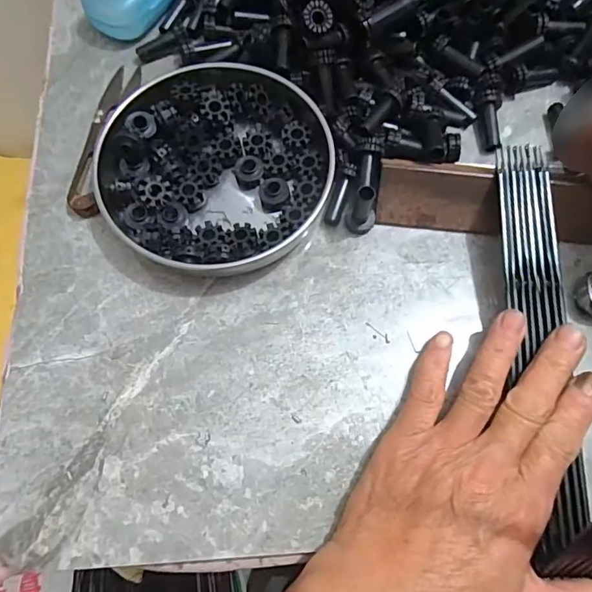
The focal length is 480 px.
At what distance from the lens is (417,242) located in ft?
0.973

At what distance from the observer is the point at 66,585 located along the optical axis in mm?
927

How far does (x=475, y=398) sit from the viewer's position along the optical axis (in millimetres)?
239

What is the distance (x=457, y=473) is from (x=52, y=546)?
20.1 centimetres

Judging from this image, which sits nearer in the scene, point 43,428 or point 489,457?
point 489,457

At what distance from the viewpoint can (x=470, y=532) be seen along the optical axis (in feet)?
0.664

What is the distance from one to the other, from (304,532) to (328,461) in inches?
1.43

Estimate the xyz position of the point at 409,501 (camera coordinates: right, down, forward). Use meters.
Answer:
(0.051, 0.093, 0.217)

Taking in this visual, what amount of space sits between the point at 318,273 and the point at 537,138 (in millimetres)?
178

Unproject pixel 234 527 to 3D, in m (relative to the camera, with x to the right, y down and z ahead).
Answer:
(-0.031, 0.117, 0.243)

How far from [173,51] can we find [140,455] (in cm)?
27.8

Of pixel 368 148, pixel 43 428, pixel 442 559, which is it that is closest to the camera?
pixel 442 559

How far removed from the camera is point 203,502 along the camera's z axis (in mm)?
246

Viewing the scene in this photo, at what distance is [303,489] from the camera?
24.8 cm

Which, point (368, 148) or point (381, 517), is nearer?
point (381, 517)

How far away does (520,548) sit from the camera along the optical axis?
0.665ft

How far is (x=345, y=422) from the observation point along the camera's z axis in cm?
26.0

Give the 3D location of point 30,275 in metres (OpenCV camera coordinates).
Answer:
(-0.162, -0.013, 0.292)

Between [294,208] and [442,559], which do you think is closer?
[442,559]

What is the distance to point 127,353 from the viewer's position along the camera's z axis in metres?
0.273

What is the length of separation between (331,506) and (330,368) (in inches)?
2.81

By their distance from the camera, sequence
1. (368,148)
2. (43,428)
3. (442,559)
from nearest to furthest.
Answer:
(442,559), (43,428), (368,148)

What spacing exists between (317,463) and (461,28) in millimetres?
294
